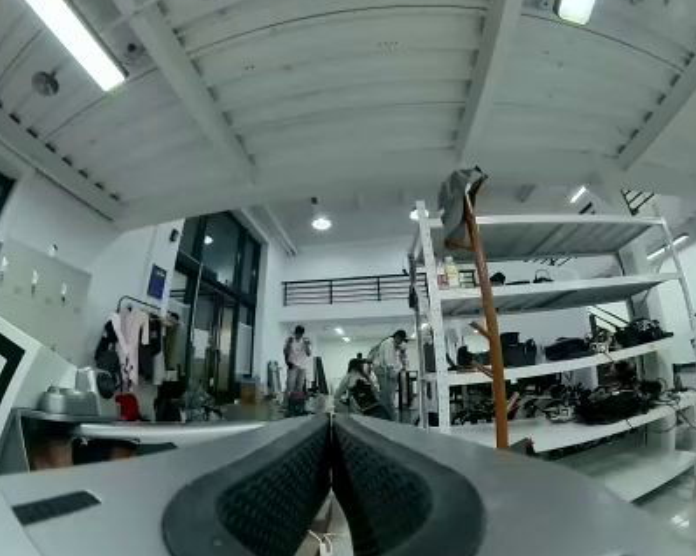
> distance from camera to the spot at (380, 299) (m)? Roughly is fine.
About 6.23 m.
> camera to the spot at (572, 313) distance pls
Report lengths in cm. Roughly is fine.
About 358 cm.
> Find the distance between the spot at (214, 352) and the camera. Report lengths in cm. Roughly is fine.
About 469 cm.
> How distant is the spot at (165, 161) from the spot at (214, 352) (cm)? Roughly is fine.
About 379 cm.
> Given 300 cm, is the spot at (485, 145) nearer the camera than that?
Yes.
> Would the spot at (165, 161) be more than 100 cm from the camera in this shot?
Yes.
